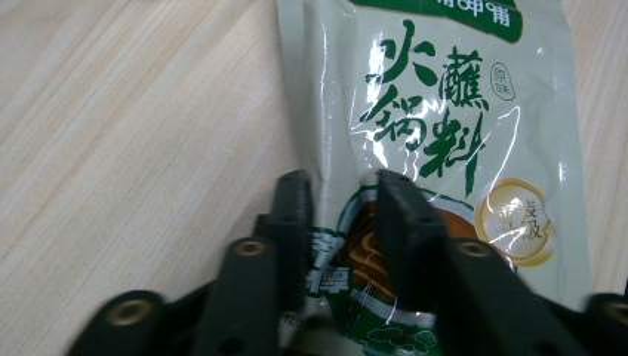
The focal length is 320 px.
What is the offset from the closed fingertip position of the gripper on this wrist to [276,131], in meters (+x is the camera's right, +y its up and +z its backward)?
(-0.024, 0.026, -0.011)

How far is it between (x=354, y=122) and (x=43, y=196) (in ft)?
0.37

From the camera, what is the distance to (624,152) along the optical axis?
0.13 metres

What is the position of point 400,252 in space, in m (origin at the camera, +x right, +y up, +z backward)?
(0.021, -0.018, -0.077)

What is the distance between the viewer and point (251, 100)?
127 millimetres

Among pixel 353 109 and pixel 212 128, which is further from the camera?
pixel 212 128

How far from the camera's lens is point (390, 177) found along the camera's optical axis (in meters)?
0.09

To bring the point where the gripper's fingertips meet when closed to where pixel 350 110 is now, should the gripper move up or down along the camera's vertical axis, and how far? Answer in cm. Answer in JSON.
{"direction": "up", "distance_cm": 2.8}

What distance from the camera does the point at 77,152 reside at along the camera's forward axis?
118mm

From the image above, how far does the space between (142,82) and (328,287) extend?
0.350 ft

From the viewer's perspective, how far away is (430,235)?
0.239ft

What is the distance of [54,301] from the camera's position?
0.342 feet

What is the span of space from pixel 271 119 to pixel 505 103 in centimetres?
8.2

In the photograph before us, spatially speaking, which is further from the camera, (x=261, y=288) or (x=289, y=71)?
(x=289, y=71)

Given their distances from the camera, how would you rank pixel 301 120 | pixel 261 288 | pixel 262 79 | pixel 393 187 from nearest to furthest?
pixel 261 288
pixel 393 187
pixel 301 120
pixel 262 79

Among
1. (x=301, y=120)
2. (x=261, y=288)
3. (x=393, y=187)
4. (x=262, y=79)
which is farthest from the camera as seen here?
(x=262, y=79)

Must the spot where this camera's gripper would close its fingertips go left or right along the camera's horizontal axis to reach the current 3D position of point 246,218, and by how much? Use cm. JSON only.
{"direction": "left", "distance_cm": 3.4}

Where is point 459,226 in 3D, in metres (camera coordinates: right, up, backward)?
(0.043, -0.014, -0.095)

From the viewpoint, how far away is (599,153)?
12.7 cm

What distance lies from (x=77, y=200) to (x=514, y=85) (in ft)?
0.52

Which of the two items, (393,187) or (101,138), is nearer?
(393,187)

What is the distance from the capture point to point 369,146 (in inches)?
3.82

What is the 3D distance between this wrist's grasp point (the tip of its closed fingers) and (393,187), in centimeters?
3.0

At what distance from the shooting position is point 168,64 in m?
0.13

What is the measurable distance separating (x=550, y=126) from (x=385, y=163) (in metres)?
0.06

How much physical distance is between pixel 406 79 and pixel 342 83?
2.0 cm

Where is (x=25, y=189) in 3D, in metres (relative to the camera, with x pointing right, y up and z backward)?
(-0.103, -0.004, -0.114)
